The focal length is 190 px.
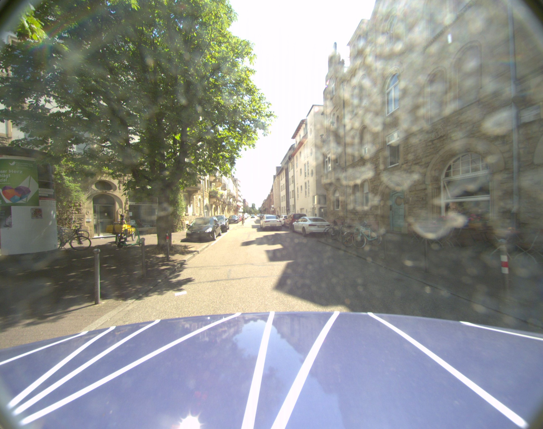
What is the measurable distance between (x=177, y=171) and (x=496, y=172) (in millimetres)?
11528

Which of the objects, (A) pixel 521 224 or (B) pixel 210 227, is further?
(B) pixel 210 227

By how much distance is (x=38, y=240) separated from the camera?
7.16 metres

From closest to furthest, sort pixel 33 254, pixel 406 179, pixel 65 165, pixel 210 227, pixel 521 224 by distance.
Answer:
pixel 521 224 → pixel 65 165 → pixel 33 254 → pixel 406 179 → pixel 210 227

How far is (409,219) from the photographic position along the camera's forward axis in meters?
10.1

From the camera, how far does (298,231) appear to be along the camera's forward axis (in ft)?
47.4

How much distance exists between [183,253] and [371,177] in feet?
40.8

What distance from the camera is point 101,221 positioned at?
13.3m

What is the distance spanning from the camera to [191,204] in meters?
21.2

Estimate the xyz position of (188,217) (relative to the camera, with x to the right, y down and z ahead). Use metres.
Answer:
(-9.00, 0.07, 20.51)

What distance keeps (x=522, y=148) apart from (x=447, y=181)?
104 inches

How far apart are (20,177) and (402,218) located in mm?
17172

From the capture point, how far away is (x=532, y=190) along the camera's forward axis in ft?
18.4

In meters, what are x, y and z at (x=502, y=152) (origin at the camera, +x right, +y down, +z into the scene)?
(7.54, -2.10, 6.25)

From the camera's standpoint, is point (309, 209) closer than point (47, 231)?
No

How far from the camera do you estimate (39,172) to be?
724cm

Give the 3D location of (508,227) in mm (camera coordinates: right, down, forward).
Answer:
(7611, 351, 6138)

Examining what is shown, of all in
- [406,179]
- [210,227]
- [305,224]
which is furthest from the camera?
[305,224]

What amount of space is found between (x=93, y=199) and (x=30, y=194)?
6.90 meters

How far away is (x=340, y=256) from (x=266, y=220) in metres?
10.7

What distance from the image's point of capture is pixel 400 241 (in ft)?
31.2

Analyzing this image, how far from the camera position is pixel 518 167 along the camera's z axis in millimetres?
5875

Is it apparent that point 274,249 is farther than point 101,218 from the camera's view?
No
